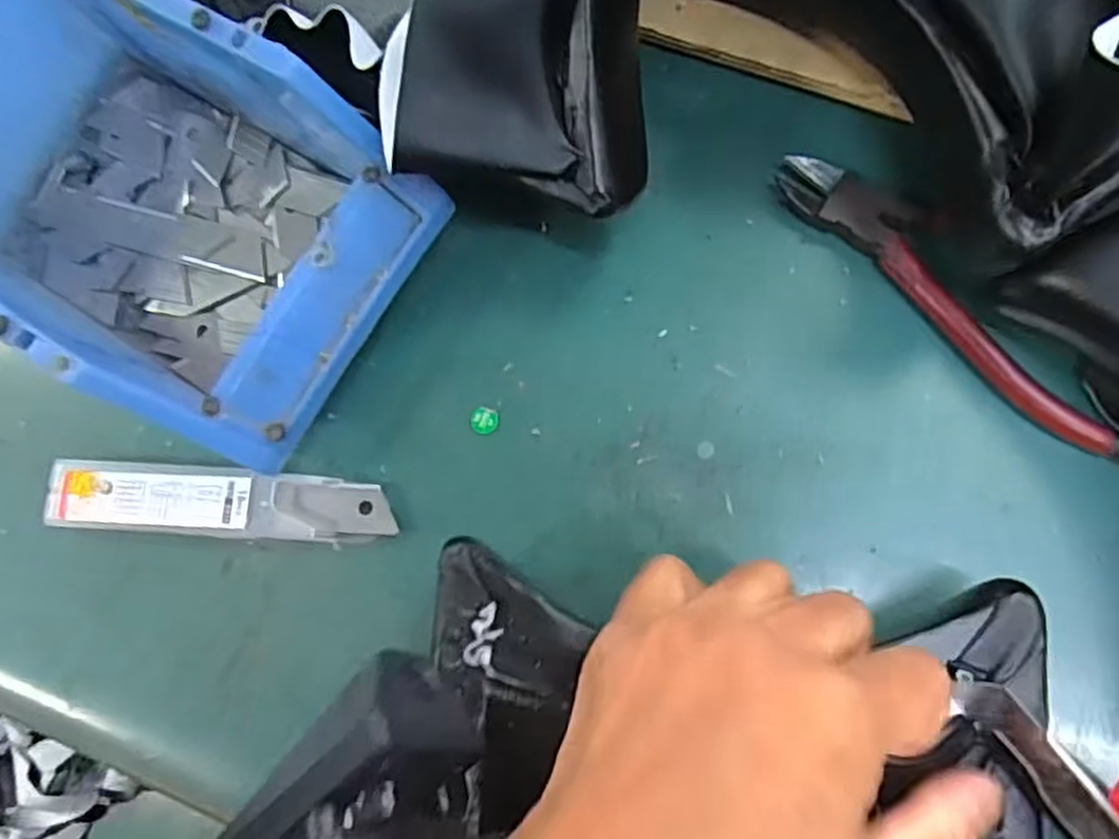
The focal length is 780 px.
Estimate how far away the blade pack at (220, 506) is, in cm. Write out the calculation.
Endpoints: (46, 493), (396, 518)
True span ≈ 12.8 cm
Apparent span = √((396 − 46)² + (518 − 493)²) = 351 px
Depth = focal length × true span / apparent span = 780 × 12.8 / 351 = 28.4 cm
